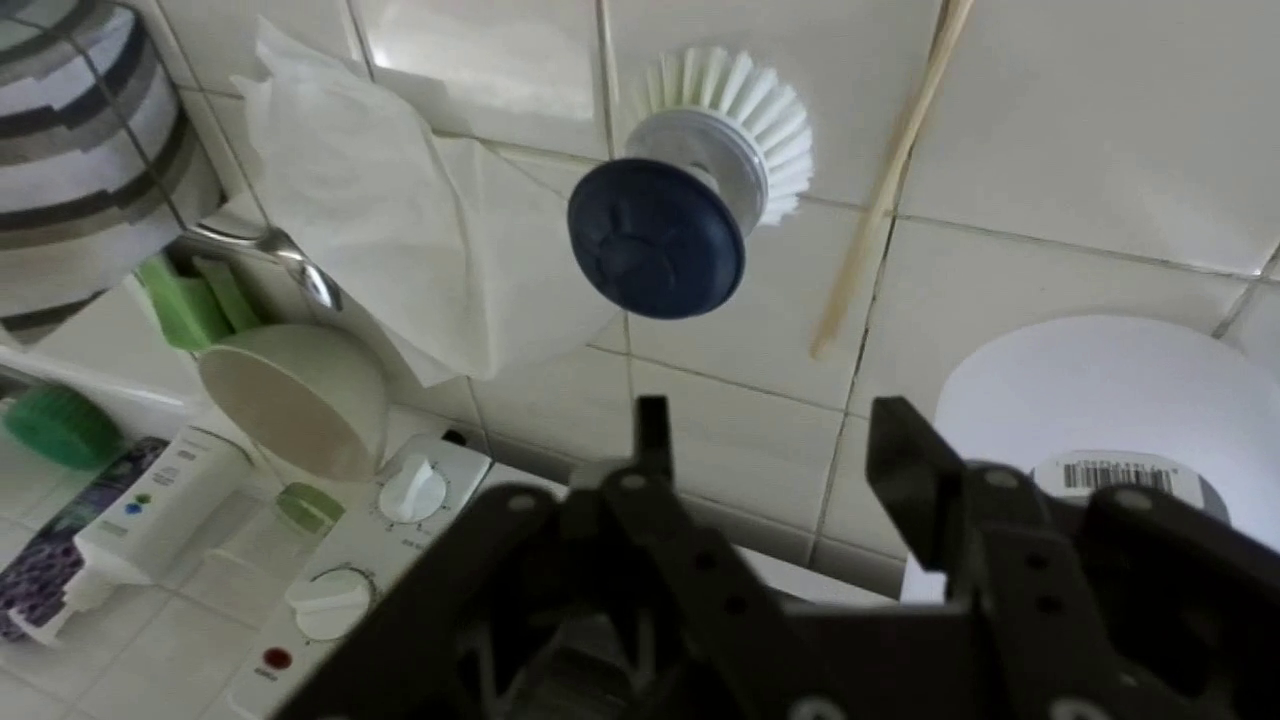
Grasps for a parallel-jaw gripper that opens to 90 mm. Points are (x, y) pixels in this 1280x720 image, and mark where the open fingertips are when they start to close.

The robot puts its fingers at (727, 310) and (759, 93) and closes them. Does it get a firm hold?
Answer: Yes

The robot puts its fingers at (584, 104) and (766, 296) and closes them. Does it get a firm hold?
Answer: Yes

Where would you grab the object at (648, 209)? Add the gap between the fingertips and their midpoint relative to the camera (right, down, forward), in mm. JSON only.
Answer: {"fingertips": [[578, 130], [780, 271]], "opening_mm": 82, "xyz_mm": [13, -53, 244]}

